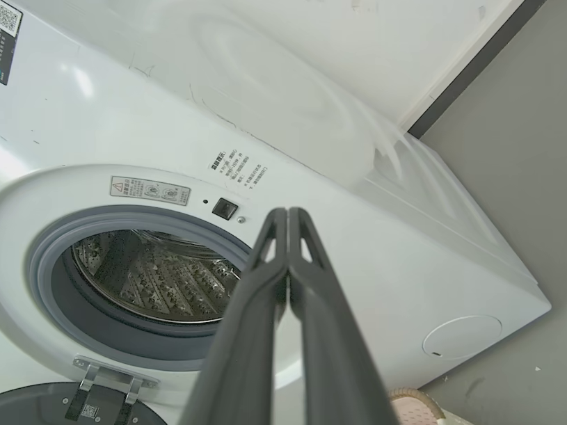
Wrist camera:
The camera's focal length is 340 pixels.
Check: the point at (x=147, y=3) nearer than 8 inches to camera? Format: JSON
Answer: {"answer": false}
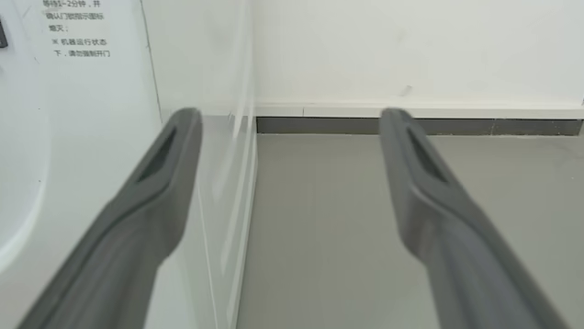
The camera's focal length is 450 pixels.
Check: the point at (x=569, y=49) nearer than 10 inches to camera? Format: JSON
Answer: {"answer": false}
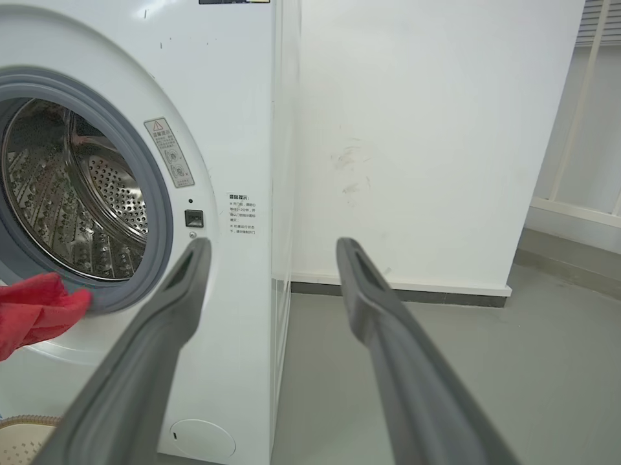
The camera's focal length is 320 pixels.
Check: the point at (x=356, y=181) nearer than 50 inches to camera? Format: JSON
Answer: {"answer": true}
